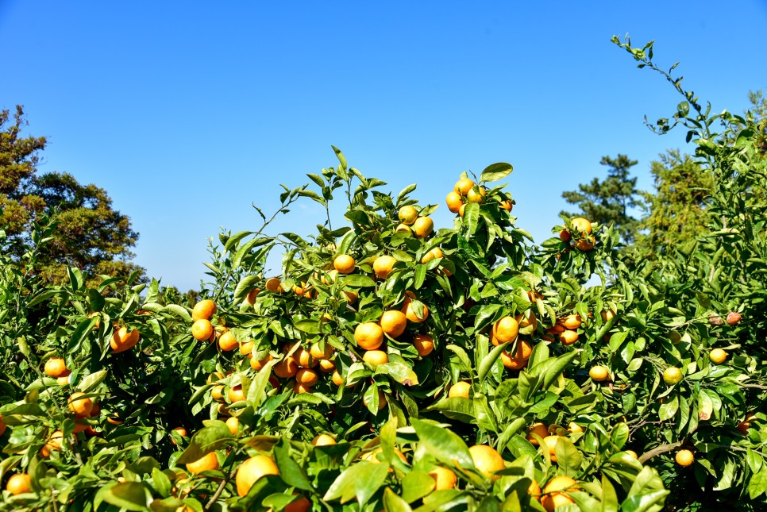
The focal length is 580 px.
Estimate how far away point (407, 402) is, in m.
1.26
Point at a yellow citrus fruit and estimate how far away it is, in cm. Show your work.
Pixel: (253, 472)
Opposite edges: (237, 486), (271, 459)
Size in the image = √((271 − 237)² + (486 − 459)²) = 43 px
Actual size ≈ 7.0 cm
Depth = focal length × actual size / size in the image = 580 × 7.0 / 43 = 94.4 cm
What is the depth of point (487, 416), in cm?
106.3
